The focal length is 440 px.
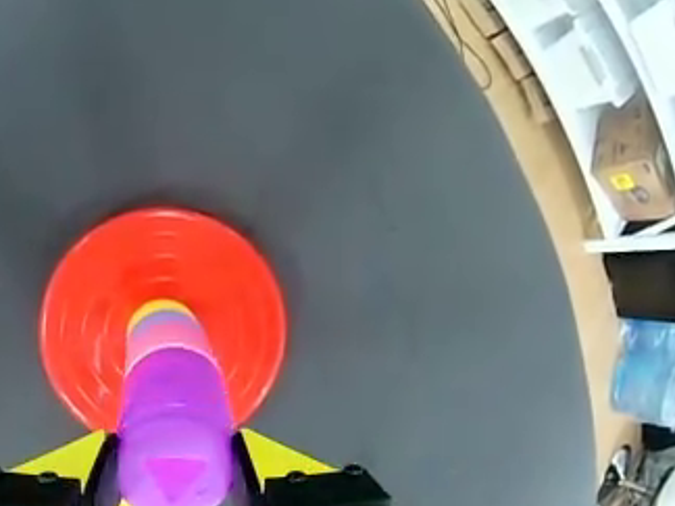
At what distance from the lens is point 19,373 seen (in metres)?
0.241

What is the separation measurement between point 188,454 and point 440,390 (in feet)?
1.109

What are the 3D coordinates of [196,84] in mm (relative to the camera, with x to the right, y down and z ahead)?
(-98, -129, 303)

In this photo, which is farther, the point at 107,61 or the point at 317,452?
the point at 317,452

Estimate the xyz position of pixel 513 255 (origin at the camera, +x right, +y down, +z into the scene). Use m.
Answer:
(0.183, 0.000, 0.426)

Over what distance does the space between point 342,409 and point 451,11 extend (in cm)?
148.7

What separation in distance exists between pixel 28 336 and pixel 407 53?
40.0 centimetres

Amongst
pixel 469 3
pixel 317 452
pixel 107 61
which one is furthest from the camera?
pixel 469 3

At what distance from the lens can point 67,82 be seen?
26.3 cm

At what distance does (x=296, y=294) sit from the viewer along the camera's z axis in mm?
329

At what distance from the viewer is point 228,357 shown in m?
0.282

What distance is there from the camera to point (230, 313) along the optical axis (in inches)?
11.17

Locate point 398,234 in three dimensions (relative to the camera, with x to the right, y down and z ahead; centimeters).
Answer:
(5.2, -1.6, 36.8)

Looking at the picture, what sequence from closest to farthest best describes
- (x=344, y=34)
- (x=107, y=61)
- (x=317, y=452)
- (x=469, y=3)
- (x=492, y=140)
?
(x=107, y=61), (x=317, y=452), (x=344, y=34), (x=492, y=140), (x=469, y=3)

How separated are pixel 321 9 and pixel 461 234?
0.762 feet

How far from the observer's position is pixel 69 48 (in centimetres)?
26.4

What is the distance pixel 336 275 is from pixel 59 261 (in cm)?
20.6

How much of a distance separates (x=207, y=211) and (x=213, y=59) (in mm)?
122

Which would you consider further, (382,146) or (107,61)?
(382,146)

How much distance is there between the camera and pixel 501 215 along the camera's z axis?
0.420 metres

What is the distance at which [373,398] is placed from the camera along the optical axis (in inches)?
13.99

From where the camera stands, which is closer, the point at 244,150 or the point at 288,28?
the point at 244,150

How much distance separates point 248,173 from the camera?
1.040ft
